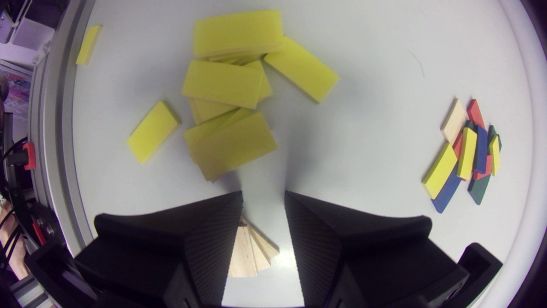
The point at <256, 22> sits 3.3 in from the camera.
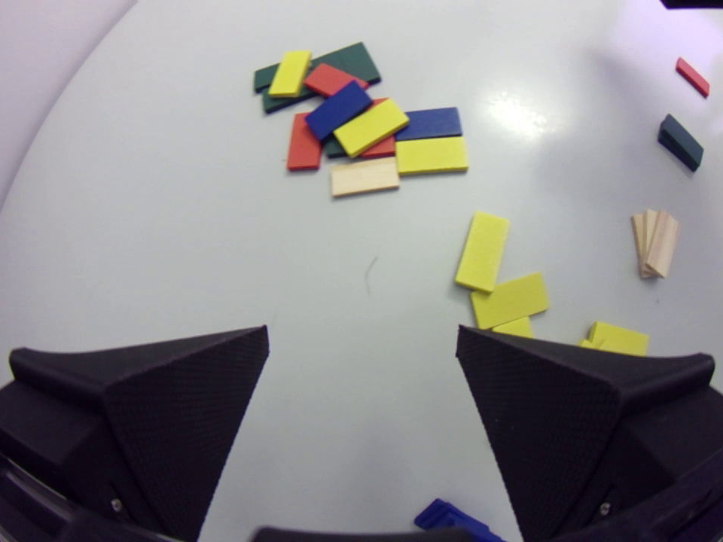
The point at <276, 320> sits 7.8 in from the camera.
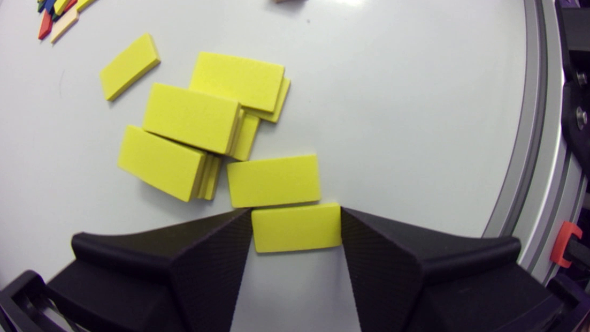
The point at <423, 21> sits 4.2 in from the camera.
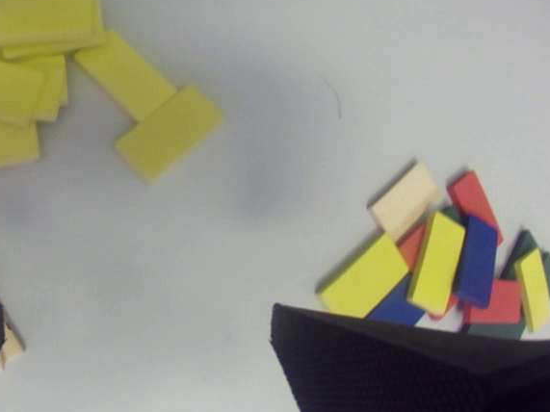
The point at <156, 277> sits 6.3 in from the camera.
